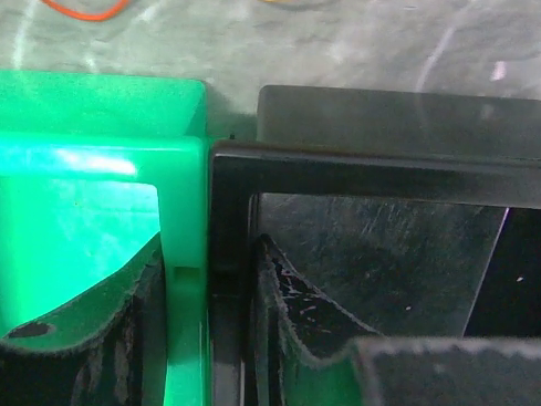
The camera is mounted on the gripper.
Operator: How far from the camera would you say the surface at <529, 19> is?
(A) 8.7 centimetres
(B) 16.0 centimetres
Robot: B
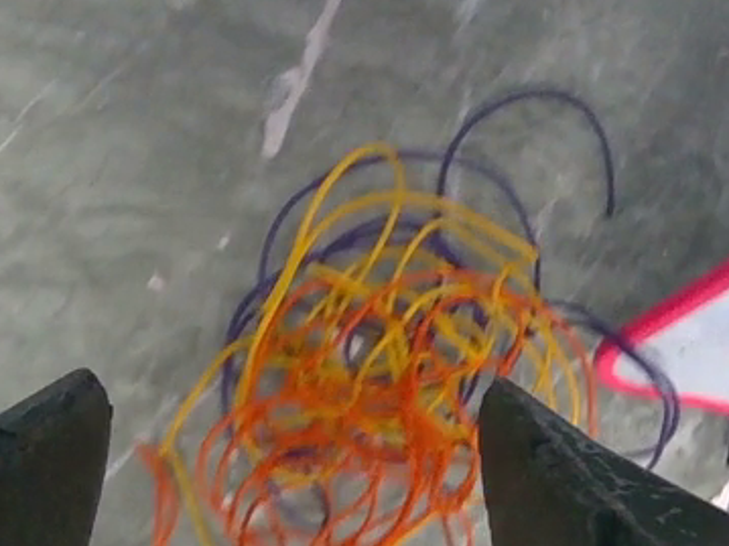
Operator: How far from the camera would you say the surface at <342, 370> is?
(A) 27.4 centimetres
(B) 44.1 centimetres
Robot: A
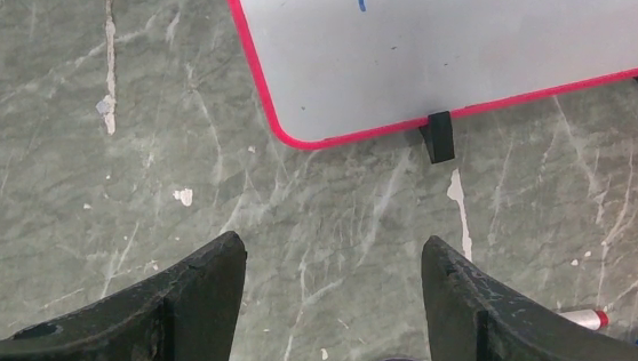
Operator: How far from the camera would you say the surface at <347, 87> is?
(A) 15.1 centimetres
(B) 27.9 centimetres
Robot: B
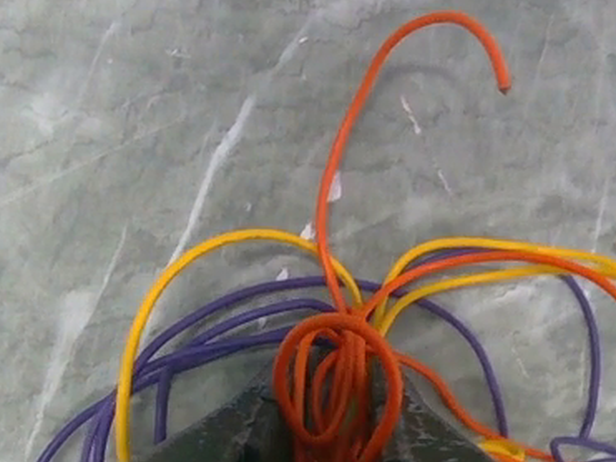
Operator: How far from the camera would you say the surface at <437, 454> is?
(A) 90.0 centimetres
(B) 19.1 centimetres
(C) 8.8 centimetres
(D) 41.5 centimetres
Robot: C
